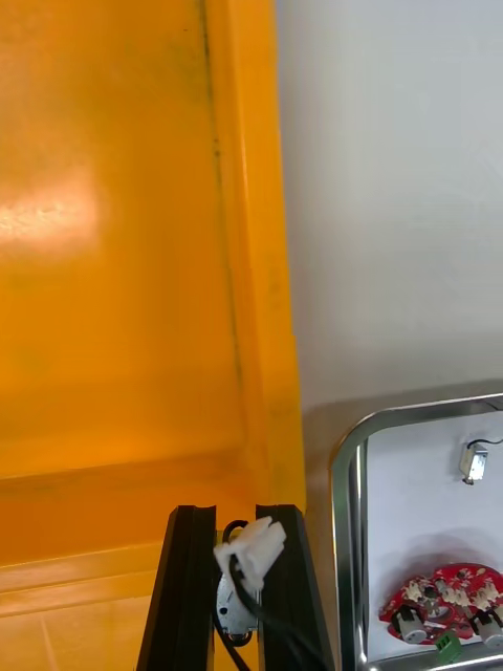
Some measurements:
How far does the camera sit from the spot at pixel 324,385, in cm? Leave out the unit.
25.5
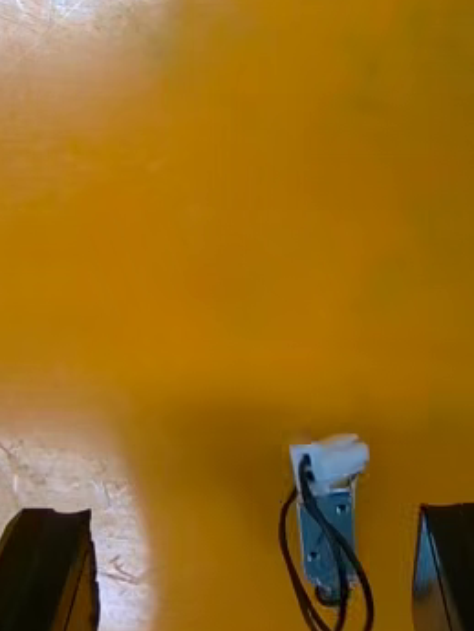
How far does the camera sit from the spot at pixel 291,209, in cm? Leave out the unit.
12.6
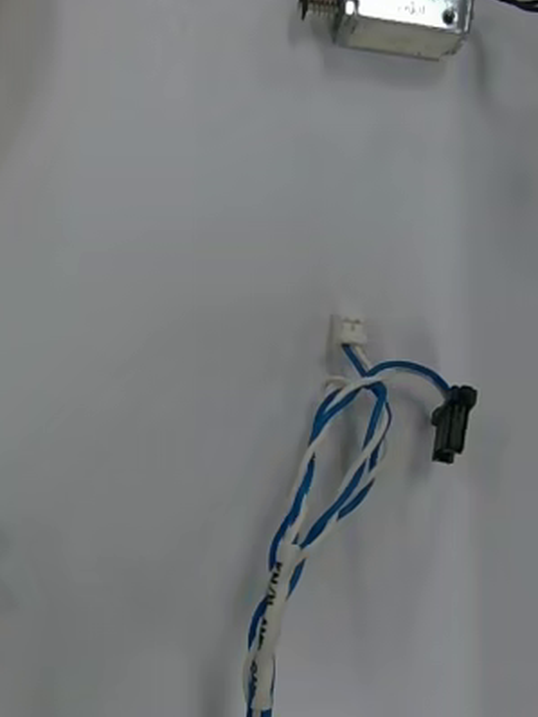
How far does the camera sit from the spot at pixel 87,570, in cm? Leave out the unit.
12.3
